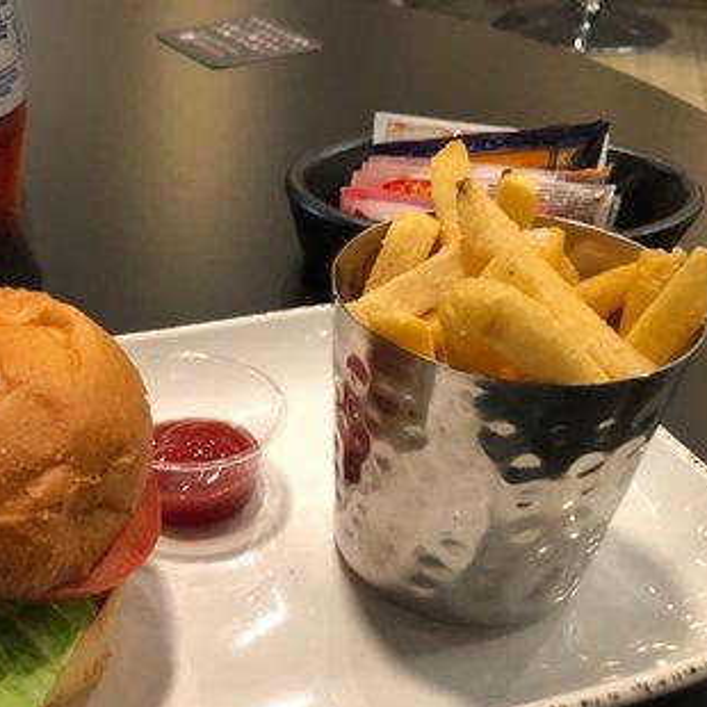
**Question:** pixel (313, 356) vs the hammered metal cup located at (480, 461), which is further away
(A) the hammered metal cup located at (480, 461) (B) pixel (313, 356)
**Answer:** B

**Question:** Does pixel (224, 117) or the black bowl located at (630, 169) sit farther from the camera?
(A) pixel (224, 117) (B) the black bowl located at (630, 169)
**Answer:** A

**Question:** quick q: pixel (400, 413) under 20 cm from the cam?
(A) No (B) Yes
**Answer:** A

**Question:** Give an estimate of the distance between the black bowl located at (630, 169) and the hammered metal cup located at (480, 461).
(A) 11.2 cm (B) 24.0 cm
**Answer:** B

**Question:** need distance pixel (313, 356) to pixel (96, 596)
(A) 9.0 cm (B) 17.8 cm (C) 4.6 cm (D) 34.9 cm
**Answer:** B

